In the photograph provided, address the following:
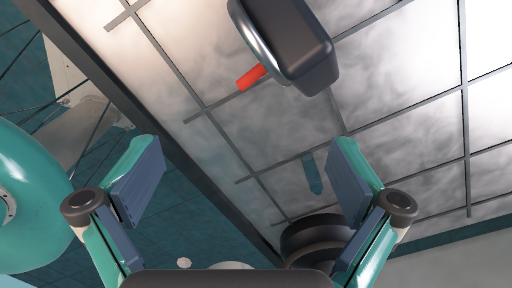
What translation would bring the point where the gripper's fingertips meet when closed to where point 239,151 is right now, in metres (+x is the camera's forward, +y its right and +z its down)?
(0.339, -0.028, 0.011)

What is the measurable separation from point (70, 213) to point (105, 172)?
6.025ft

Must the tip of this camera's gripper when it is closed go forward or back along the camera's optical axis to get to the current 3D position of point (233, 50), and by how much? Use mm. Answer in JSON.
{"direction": "forward", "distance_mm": 227}

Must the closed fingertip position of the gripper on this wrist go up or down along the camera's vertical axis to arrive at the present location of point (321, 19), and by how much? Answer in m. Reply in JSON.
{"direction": "up", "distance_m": 0.189}

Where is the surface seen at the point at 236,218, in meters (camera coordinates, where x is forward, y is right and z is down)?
(0.575, -0.049, 0.186)

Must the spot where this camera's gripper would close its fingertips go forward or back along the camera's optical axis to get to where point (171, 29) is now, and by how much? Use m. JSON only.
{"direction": "forward", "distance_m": 0.209}

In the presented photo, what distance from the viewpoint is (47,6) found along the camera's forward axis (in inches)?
12.64

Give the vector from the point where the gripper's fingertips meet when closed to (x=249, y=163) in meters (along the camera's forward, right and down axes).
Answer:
(0.358, -0.008, 0.037)

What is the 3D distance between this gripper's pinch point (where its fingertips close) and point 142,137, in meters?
0.057

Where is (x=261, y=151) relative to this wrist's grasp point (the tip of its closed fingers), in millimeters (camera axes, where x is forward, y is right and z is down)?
(341, 17, 11)

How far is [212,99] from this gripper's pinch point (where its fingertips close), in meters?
0.295

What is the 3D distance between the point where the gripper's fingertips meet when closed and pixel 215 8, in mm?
283

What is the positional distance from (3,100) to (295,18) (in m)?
1.868

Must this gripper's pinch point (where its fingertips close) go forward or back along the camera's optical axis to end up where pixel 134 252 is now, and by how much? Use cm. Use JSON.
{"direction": "back", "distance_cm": 6.4}

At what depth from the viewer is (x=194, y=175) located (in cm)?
49.2

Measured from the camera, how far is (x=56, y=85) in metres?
1.101

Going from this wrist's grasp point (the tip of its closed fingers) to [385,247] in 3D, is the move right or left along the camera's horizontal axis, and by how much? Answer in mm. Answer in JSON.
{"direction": "right", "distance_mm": 53}

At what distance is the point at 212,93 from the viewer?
40.3 cm

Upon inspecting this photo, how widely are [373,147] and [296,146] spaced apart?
0.159 meters

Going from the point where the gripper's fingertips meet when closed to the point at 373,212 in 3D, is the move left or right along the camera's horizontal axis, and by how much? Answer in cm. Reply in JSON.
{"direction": "right", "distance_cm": 5.0}
